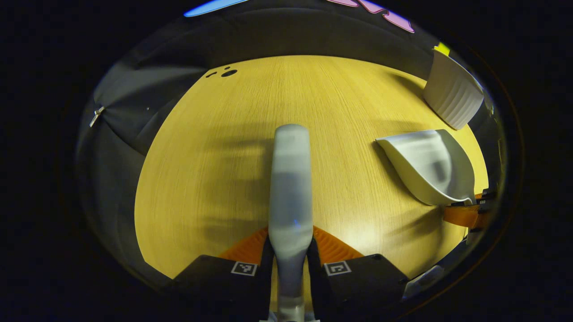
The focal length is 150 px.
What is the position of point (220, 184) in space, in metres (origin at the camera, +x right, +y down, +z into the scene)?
(-0.082, 0.030, 0.163)

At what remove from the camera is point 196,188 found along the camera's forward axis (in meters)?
0.16

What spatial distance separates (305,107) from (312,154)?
0.10 meters

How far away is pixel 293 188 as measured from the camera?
0.12 m

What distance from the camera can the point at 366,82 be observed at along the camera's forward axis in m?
0.25

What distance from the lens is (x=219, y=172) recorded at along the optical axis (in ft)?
0.56

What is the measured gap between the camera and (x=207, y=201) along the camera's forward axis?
154 millimetres

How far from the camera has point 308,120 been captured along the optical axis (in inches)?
7.88

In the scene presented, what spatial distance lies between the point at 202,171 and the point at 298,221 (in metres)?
0.15

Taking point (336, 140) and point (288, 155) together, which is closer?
point (288, 155)

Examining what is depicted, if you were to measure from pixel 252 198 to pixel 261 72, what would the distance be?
1.139 ft

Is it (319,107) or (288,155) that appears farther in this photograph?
(319,107)

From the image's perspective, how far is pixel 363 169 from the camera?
0.16m

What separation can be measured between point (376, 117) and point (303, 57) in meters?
0.35

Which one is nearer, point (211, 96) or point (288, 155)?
point (288, 155)

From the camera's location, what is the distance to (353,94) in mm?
228

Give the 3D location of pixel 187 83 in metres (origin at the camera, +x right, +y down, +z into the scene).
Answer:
(-0.386, -0.359, 0.374)

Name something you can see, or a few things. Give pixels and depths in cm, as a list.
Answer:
- broom (291, 188): 11.5 cm
- worktop (215, 170): 17.4 cm
